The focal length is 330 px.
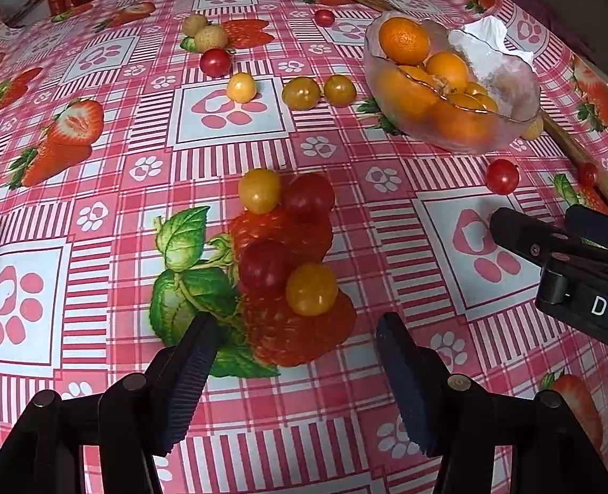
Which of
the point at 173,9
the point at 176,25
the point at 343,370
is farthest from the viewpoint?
the point at 173,9

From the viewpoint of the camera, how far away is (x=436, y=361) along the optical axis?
8.6 cm

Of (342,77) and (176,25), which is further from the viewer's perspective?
(176,25)

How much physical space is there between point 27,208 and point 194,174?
111 mm

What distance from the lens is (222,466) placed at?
9.9cm

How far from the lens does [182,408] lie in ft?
0.251

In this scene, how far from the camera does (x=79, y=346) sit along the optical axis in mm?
114

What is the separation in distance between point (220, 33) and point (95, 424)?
0.856 ft

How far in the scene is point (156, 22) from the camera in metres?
0.271

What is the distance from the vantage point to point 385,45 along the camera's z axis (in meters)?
0.178

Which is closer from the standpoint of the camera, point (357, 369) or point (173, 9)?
point (357, 369)

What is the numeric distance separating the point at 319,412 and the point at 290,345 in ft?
0.095

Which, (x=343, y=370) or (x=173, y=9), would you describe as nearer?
(x=343, y=370)

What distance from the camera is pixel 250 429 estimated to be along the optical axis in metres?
0.107

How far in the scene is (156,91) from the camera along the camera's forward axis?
20.1 cm

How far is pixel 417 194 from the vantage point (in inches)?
6.56

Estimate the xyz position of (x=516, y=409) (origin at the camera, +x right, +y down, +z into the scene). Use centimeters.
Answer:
(5.6, 4.3, 6.6)

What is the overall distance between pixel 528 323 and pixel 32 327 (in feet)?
0.791

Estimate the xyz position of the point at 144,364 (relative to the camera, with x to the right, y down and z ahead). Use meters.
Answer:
(-0.064, 0.048, 0.115)

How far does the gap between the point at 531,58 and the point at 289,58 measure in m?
0.235

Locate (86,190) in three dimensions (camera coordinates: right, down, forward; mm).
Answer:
(-123, -31, 154)

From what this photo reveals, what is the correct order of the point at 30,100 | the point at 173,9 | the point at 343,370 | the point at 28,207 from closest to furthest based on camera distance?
the point at 343,370
the point at 28,207
the point at 30,100
the point at 173,9

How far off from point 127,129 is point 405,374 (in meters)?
0.203
